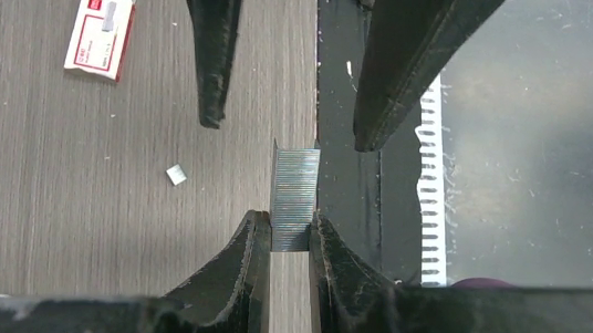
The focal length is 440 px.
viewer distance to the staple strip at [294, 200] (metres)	0.127
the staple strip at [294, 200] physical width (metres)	0.013
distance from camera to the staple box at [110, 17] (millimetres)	348
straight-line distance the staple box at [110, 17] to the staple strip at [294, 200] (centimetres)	29.7
